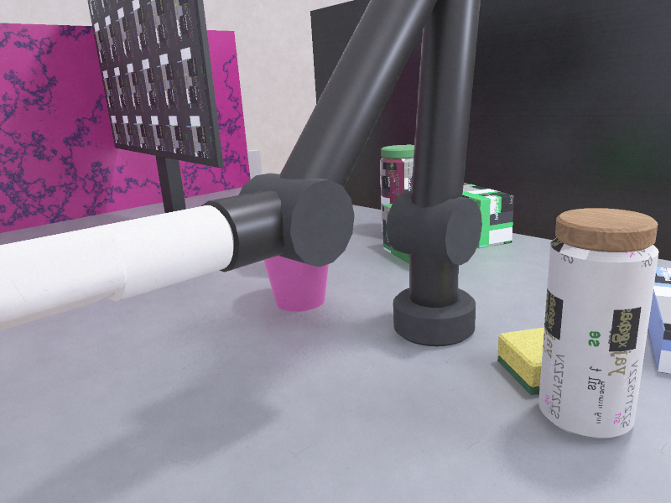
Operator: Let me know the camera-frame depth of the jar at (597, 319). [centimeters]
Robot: Around 31.9 cm
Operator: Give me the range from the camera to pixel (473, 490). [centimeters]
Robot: Around 31.2 cm
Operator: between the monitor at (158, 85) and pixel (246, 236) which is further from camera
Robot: The monitor at (158, 85)
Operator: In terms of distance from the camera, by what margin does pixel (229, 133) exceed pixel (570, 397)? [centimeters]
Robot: Around 101.4 cm
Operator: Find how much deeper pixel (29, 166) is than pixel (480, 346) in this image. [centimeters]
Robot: Around 58.1 cm
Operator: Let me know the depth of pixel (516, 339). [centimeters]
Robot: Around 43.4 cm
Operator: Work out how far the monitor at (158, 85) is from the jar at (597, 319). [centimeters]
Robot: Around 77.0 cm
